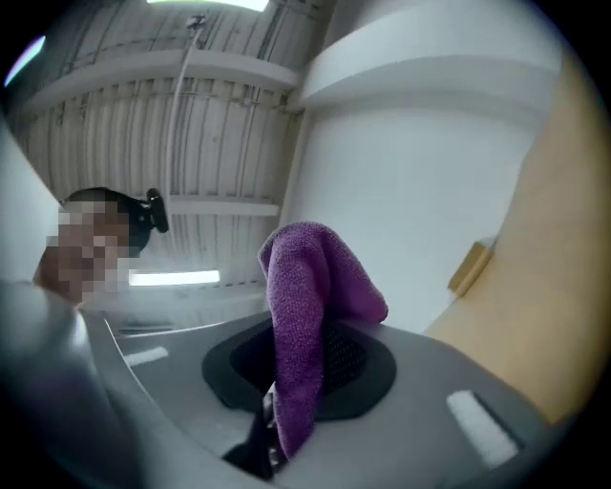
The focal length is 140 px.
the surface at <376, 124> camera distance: 0.78 m
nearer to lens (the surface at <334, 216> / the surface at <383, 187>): the surface at <383, 187>
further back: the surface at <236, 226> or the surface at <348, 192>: the surface at <236, 226>
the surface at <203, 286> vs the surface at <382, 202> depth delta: 1.34 m
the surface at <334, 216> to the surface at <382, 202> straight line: 0.44 m
